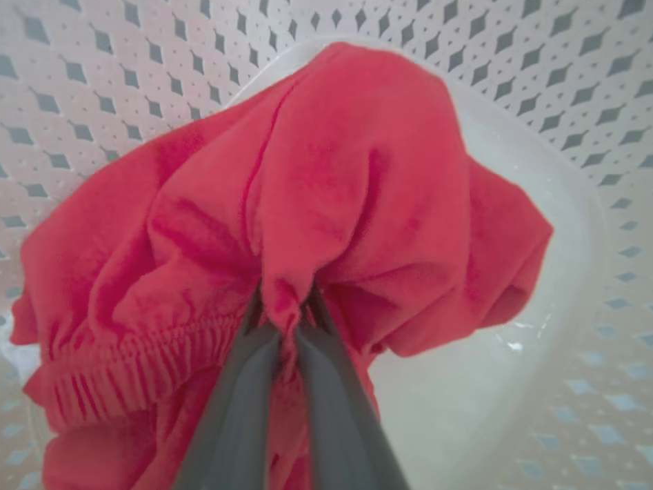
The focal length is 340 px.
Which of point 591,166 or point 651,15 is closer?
point 651,15

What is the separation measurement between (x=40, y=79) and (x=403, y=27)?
127 millimetres

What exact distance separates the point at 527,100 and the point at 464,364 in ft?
0.375

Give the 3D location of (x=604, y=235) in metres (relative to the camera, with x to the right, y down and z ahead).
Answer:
(0.105, -0.004, 0.133)

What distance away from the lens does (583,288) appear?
0.140 m

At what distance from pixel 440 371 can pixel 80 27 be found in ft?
0.634

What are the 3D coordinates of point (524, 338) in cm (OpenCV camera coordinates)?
(8.6, 4.0, 15.4)

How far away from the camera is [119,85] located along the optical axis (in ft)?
0.370

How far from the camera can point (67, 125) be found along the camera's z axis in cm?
10.5

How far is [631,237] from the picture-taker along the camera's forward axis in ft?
0.406

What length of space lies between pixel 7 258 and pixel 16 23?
0.281 feet

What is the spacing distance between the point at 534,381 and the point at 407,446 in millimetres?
62

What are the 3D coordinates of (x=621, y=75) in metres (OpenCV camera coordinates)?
(0.089, -0.051, 0.103)

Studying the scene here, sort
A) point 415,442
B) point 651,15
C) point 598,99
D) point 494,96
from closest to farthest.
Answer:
point 651,15 < point 598,99 < point 494,96 < point 415,442

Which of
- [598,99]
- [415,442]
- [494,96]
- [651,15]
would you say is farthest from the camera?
[415,442]

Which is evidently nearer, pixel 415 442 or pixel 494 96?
pixel 494 96

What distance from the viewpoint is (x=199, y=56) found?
0.440 ft

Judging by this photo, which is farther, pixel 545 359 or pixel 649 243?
pixel 545 359

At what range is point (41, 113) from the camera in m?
0.095

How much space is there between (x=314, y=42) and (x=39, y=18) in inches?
4.13

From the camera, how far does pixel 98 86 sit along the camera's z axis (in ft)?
0.349

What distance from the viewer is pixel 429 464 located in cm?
15.4

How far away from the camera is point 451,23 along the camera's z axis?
12.1 centimetres
